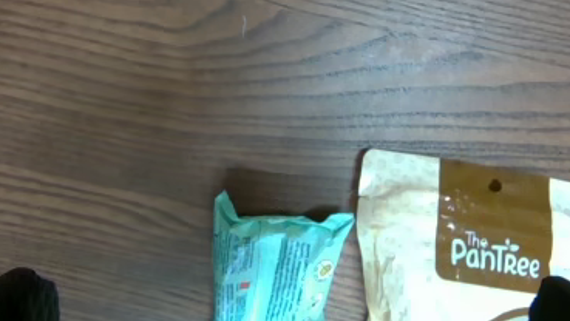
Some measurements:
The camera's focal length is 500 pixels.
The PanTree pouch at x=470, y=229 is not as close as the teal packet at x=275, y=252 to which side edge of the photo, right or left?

Left.

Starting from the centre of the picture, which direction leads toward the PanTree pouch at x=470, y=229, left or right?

Right.

